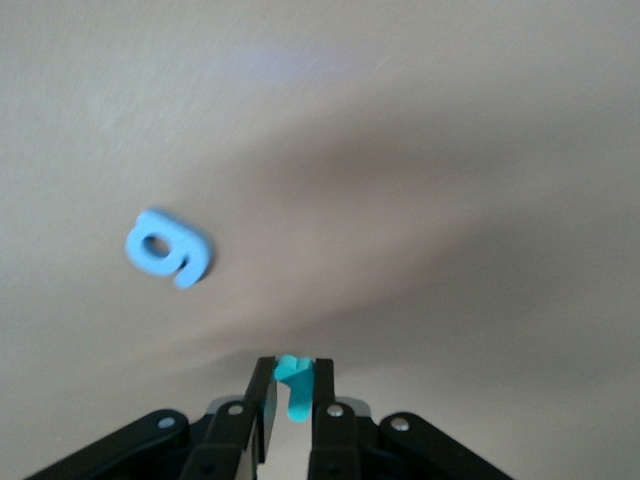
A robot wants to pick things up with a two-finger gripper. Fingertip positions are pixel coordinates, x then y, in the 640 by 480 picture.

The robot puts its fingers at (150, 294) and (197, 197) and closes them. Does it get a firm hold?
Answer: Yes

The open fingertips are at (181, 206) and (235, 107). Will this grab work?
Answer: No

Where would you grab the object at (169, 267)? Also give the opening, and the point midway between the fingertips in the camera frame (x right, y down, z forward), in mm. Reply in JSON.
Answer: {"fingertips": [[150, 290], [195, 201]], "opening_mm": 46, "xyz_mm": [-63, 3, 163]}

